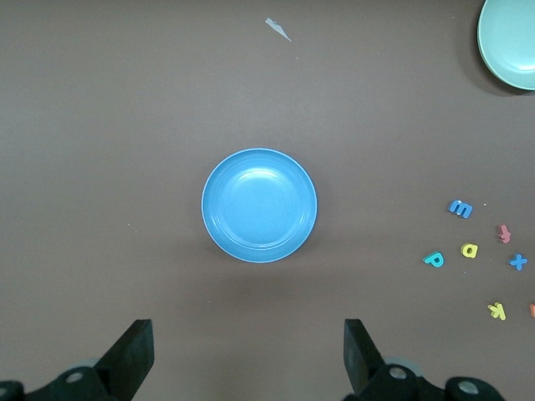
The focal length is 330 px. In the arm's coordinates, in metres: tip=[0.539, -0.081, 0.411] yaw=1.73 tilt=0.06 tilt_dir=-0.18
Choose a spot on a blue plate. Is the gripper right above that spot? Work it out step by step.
Blue plate: pixel (259, 206)
Where the gripper would land: (269, 205)
Gap right in the image ~ -0.018 m
Gap up in the image ~ -0.002 m
Image right, in the arm's axes = (cos(yaw), sin(yaw)) = (cos(1.73), sin(1.73)) = (-0.159, 0.987)
Image up, in the arm's axes = (-sin(yaw), cos(yaw)) = (-0.987, -0.159)
Move = gap right * image right + gap up * image up = -0.018 * (-0.159, 0.987) + (-0.002) * (-0.987, -0.159) = (0.005, -0.017) m
Goal = tip + move = (0.539, -0.081) + (0.005, -0.017) = (0.544, -0.098) m
Distance to move = sqrt(0.005**2 + (-0.017)**2) = 0.018 m
Lined up (within 0.02 m)? 0.018 < 0.02, so yes
